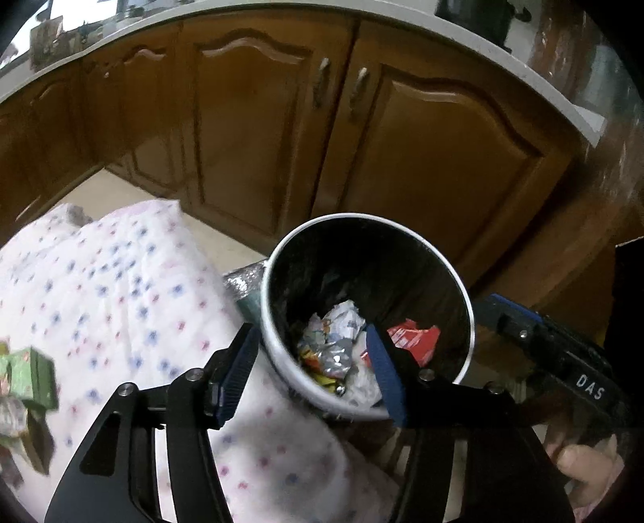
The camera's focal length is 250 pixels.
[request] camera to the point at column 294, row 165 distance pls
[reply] about 0.533 metres
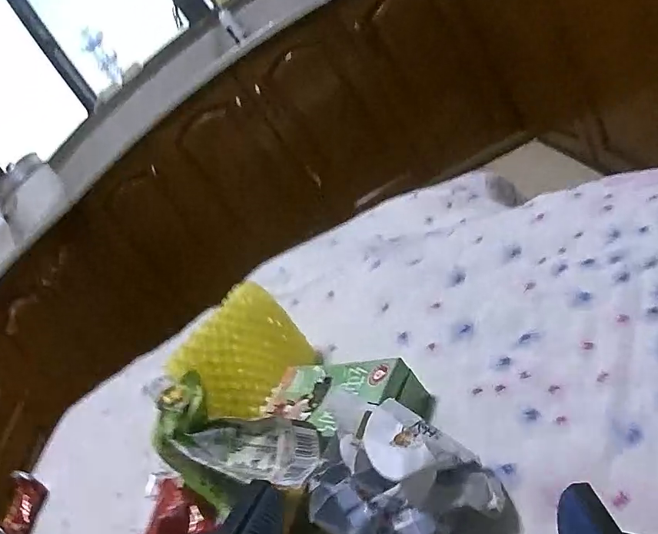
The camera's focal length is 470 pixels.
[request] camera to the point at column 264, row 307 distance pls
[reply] about 0.300 metres
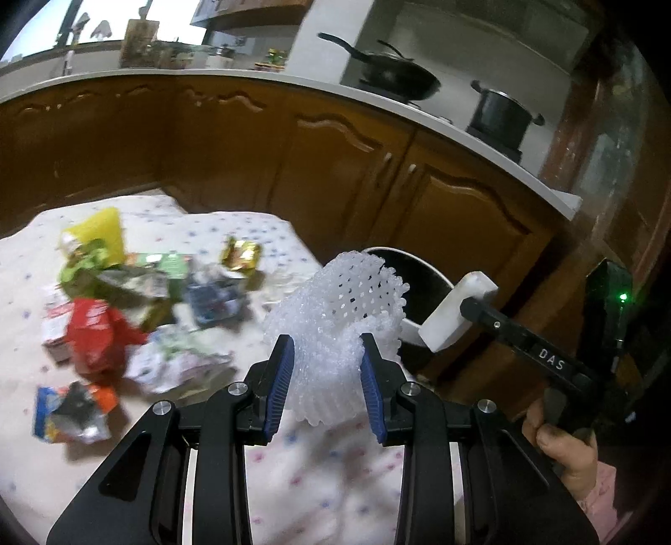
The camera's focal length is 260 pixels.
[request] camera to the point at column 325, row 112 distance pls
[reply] about 0.666 metres
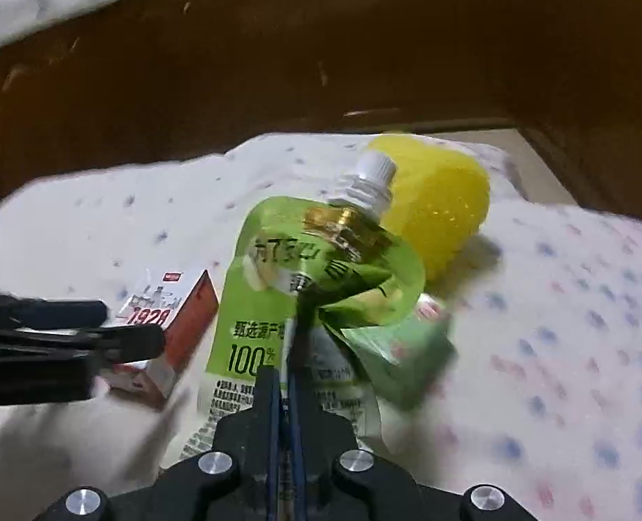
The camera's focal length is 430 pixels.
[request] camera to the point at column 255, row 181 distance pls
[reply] about 0.406 metres
